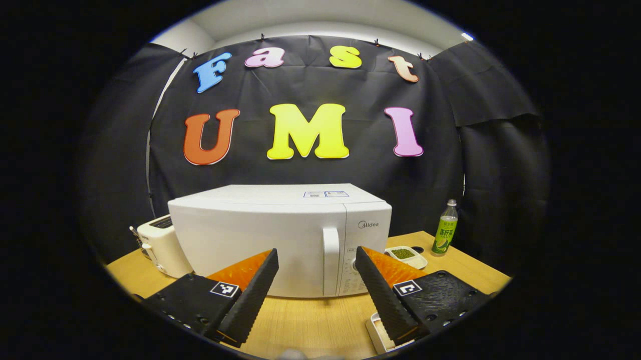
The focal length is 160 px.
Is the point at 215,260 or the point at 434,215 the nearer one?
the point at 215,260

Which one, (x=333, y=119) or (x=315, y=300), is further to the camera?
(x=333, y=119)

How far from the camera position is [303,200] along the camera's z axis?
10.04 inches

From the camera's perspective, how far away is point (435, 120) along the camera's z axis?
66.3 cm

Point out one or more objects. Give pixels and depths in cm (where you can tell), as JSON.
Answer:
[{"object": "vertical handle", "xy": [330, 260]}, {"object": "white toaster", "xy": [159, 245]}, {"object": "white microwave", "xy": [260, 240], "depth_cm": 21.4}]

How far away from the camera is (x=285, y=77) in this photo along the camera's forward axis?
640mm

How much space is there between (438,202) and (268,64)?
4.160ft

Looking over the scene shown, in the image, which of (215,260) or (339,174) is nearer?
(215,260)

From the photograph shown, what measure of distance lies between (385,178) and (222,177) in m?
0.741

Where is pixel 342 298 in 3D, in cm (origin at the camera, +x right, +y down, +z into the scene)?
(5.3, 28.7, 25.5)

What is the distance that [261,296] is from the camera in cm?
8.3

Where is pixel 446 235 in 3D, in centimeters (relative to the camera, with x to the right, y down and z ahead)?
(37.5, 17.9, 33.0)

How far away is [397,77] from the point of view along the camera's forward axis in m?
0.660

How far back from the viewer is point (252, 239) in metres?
0.214

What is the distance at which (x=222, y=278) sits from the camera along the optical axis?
0.080m

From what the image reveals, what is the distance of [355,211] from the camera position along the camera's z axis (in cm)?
21.5

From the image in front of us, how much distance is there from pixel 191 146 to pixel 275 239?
2.353 ft

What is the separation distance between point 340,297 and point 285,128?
71.3 cm
